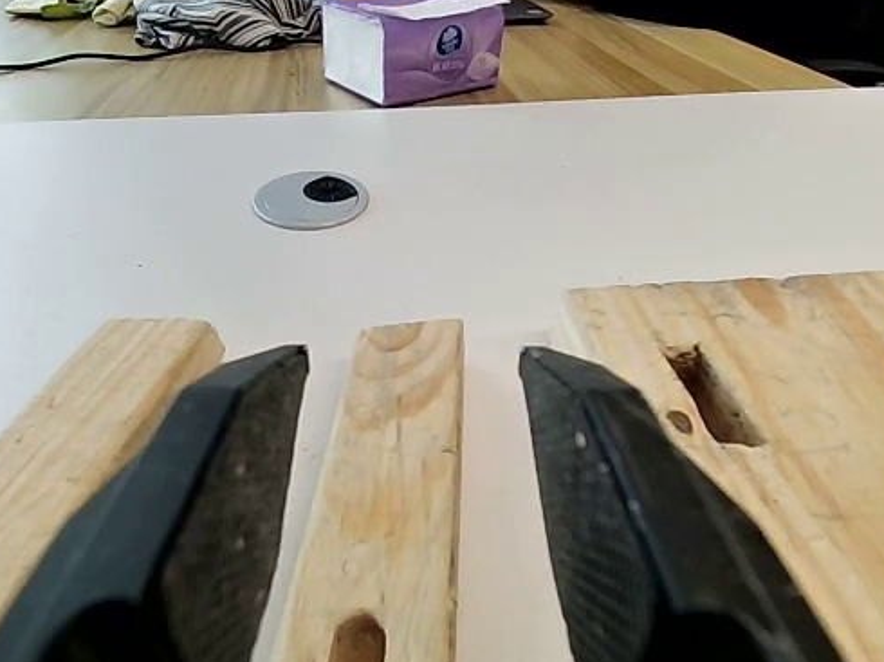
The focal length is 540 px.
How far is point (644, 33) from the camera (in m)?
0.641
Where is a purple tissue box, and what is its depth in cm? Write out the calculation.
Location: (394, 47)
Endpoints: (326, 54), (500, 43)
Apparent size = √((500 - 326)² + (54 - 43)²) = 174 px
Actual size ≈ 15.0 cm
Distance = focal length × actual size / apparent size = 540 × 15.0 / 174 = 46.6 cm
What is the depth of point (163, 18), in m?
0.564
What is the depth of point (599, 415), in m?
0.070
